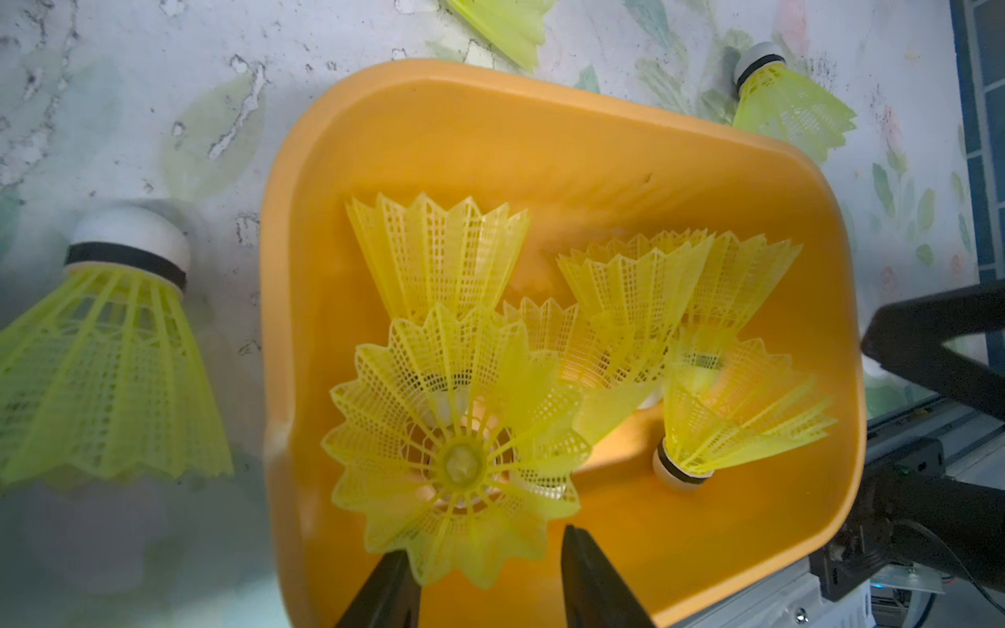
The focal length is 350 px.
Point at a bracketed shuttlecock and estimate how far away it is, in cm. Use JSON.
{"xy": [441, 256], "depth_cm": 11.1}
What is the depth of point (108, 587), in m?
0.11
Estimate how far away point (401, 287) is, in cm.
11.0
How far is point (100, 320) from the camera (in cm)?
9.3
